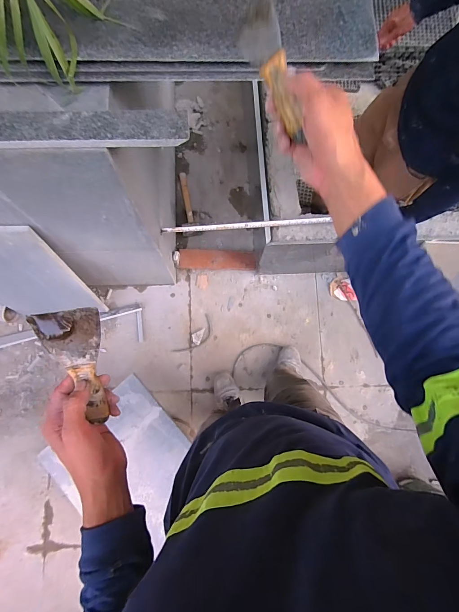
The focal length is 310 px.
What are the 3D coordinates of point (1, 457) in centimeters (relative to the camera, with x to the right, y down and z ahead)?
(-103.9, 68.9, 141.2)

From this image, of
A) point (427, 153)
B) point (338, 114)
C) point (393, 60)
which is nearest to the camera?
point (338, 114)

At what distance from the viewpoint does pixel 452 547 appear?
17.3 cm

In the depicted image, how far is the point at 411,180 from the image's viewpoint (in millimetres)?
999

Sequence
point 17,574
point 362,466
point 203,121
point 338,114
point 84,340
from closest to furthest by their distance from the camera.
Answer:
point 362,466
point 338,114
point 84,340
point 17,574
point 203,121

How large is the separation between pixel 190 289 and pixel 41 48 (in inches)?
42.13

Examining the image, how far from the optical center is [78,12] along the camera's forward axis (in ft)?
1.741

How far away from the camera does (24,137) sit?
549 millimetres

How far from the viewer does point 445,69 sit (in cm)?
75.6

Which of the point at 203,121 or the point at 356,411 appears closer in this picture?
the point at 356,411

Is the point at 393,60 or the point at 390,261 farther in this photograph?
the point at 393,60

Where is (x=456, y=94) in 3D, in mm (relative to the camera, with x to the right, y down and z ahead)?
(558, -520, 761)

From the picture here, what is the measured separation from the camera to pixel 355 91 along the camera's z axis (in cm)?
207.7

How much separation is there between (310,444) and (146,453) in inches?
33.70

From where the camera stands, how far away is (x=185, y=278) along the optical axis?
5.012ft

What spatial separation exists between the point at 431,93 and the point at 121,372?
151.5 cm

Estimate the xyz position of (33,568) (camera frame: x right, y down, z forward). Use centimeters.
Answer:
(-83.3, 111.6, 131.6)

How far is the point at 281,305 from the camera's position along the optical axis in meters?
1.515

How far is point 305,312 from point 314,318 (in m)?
0.055

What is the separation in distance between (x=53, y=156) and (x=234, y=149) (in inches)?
50.51

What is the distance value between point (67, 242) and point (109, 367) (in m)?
0.697

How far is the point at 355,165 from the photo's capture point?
12.96 inches

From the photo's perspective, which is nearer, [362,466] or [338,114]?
[362,466]
